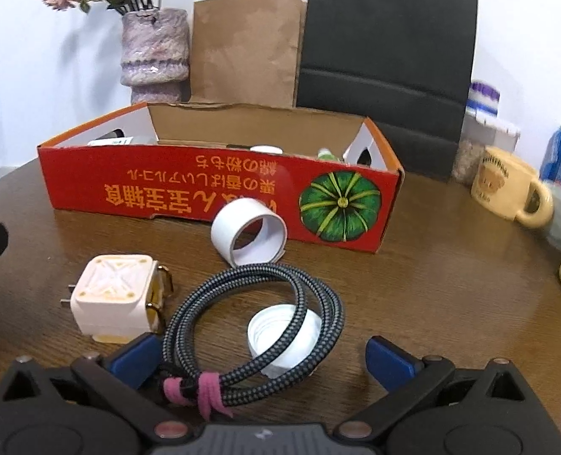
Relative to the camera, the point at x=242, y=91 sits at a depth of 19 inches.
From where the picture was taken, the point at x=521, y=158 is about 19 inches away.
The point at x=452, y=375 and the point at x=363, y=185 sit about 6 inches from each other.
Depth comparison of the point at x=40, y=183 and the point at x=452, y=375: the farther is the point at x=40, y=183.
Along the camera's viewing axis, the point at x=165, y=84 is 20 inches out.
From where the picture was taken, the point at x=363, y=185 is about 8 inches away.
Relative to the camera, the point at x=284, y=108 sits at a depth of 16 inches.
